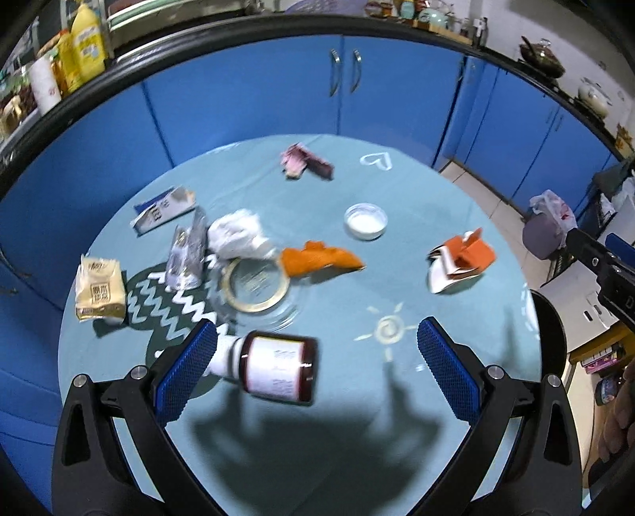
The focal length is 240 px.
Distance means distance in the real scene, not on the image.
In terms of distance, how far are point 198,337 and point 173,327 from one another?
12.3 centimetres

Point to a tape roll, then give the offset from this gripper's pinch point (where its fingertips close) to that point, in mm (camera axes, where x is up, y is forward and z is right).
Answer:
(256, 284), offset (10, 75, -51)

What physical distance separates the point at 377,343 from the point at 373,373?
0.024m

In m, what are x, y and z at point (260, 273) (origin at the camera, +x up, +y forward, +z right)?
(-0.015, 0.212, -0.049)

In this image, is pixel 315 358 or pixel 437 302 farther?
pixel 437 302

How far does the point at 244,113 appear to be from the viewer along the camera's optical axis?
13.92 inches

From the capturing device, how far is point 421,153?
3.101ft

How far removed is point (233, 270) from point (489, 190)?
161.1 centimetres

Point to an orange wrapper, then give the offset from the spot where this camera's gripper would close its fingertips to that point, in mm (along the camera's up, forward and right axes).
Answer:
[318, 260], offset (31, 60, 2)

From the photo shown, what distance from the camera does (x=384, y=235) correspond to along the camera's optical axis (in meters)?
0.237

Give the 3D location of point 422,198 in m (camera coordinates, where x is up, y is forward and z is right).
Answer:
(0.068, 0.270, 0.127)

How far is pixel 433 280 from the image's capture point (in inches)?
7.90

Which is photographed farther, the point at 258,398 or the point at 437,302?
the point at 437,302

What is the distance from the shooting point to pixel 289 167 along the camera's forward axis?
0.913 feet

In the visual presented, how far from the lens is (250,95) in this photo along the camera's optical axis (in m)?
0.335

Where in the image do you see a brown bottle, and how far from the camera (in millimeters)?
[278, 369], 126 millimeters

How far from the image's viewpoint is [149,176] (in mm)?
308

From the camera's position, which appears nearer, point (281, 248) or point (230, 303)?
point (230, 303)

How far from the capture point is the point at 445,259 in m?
0.198

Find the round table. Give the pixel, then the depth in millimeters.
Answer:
(403,423), 139 millimeters

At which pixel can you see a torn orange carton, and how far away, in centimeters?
(460, 258), 19.3 centimeters

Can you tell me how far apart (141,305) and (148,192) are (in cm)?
19.3
